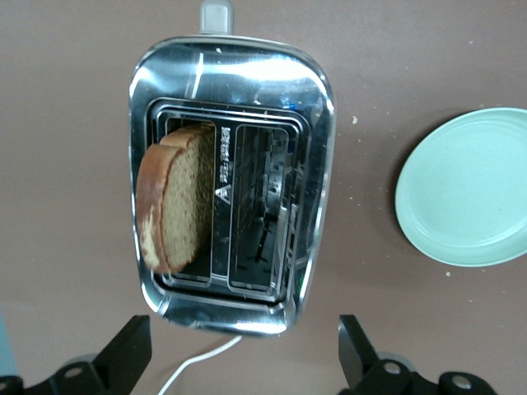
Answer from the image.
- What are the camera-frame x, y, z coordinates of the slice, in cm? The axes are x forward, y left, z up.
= (21.8, 6.3, 0.5)
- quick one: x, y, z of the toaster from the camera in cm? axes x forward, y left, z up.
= (21.4, 0.1, 7.0)
